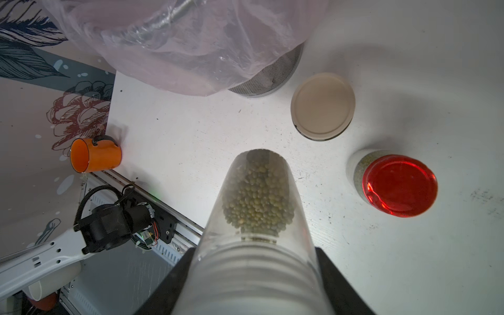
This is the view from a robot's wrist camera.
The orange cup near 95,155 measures 85 millimeters across.
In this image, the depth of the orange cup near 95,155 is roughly 467 millimeters.
